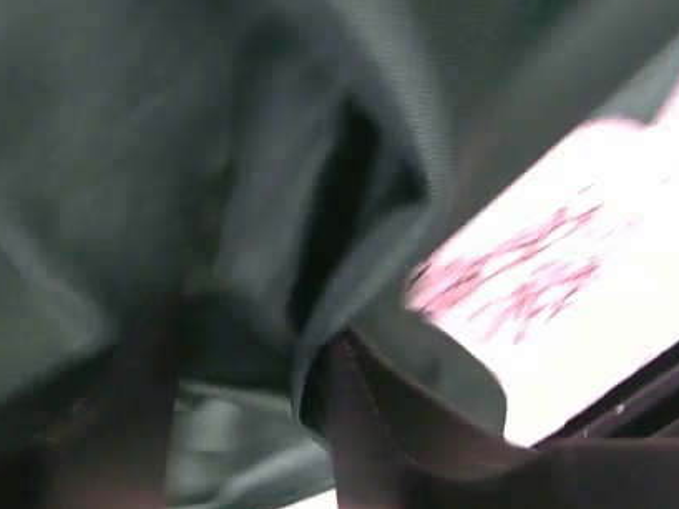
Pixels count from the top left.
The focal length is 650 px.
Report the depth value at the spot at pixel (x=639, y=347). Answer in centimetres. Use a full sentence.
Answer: In this image, the depth of the spot at pixel (x=639, y=347) is roughly 22.1 cm.
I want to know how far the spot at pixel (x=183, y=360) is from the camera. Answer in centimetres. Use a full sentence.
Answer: In this image, the depth of the spot at pixel (x=183, y=360) is roughly 14.3 cm.
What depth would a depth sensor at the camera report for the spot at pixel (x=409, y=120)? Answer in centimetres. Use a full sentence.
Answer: Looking through the camera, the spot at pixel (x=409, y=120) is about 11.8 cm away.
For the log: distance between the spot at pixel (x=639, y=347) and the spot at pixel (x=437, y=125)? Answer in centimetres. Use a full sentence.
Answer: The spot at pixel (x=639, y=347) and the spot at pixel (x=437, y=125) are 13.9 cm apart.
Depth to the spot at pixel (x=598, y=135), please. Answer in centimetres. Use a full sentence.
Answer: The range from the camera to the spot at pixel (x=598, y=135) is 16.7 cm.
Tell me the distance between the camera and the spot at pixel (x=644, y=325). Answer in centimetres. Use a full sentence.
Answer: Looking through the camera, the spot at pixel (x=644, y=325) is about 21.5 cm away.
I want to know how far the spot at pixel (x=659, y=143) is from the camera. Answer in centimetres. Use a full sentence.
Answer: The spot at pixel (x=659, y=143) has a depth from the camera of 17.3 cm.
